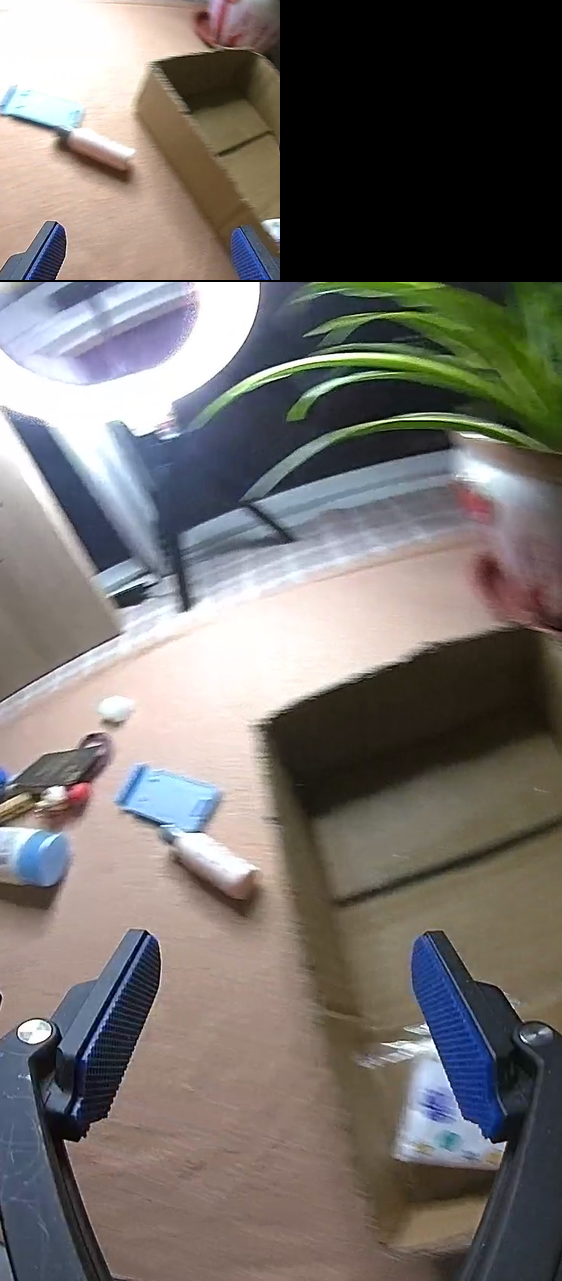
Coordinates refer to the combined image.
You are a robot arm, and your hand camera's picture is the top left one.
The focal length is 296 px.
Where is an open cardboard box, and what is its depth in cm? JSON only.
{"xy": [181, 128], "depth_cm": 24.6}
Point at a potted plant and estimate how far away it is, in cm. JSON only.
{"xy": [244, 13], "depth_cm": 35.7}
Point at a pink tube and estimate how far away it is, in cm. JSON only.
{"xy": [100, 149], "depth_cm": 25.0}
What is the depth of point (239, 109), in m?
0.358
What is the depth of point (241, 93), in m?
0.376
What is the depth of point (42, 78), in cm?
29.6
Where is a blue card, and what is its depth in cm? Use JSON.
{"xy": [42, 109], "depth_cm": 26.8}
